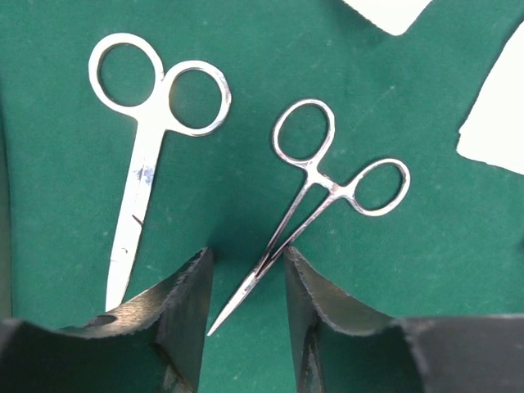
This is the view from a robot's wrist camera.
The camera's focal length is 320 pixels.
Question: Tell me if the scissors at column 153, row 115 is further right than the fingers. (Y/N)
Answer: N

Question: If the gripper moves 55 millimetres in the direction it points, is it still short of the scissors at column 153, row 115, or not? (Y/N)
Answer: N

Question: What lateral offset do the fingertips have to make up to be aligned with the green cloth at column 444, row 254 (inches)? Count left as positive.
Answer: -3.8

